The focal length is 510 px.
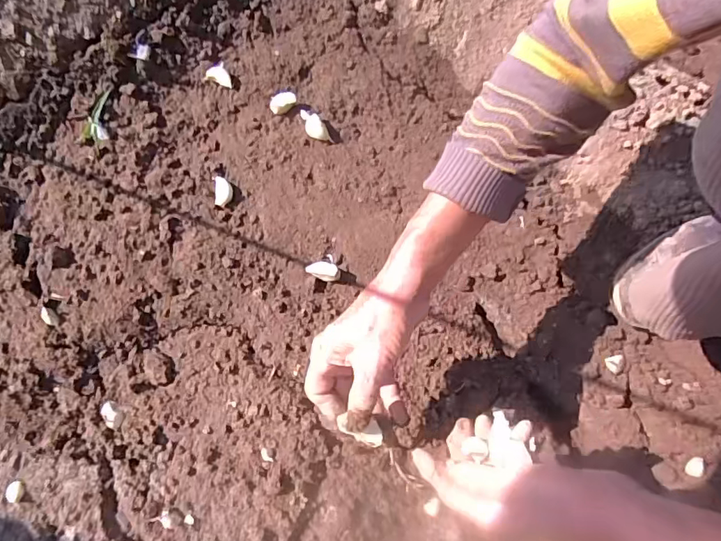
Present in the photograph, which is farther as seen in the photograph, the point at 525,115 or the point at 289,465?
the point at 289,465

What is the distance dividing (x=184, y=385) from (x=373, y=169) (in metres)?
0.32

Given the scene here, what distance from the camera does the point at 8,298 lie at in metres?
0.52

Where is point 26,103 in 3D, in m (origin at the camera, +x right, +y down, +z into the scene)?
(-0.379, -0.189, 0.551)

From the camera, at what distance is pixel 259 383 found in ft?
1.71

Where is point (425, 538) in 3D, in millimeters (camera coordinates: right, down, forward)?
(63, 266, 513)

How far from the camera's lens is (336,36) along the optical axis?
61.9cm

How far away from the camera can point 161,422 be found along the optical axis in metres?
0.52

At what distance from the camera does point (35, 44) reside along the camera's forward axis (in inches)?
21.41

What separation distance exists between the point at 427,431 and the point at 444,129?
1.093 feet

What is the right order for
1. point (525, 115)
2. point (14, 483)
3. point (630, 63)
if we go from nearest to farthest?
point (630, 63) < point (525, 115) < point (14, 483)

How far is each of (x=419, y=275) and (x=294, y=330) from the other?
209 millimetres

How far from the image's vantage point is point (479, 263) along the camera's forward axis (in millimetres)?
570

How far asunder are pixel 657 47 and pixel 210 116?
468 mm

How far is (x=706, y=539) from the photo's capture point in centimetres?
29.3

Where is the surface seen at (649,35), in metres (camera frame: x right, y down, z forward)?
(0.152, -0.124, 0.281)

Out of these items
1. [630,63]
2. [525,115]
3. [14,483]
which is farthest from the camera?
[14,483]

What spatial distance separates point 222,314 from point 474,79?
381mm

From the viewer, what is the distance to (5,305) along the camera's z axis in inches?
20.59

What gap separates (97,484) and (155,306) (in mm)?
189

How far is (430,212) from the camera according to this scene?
1.230 feet

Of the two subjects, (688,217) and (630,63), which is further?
(688,217)
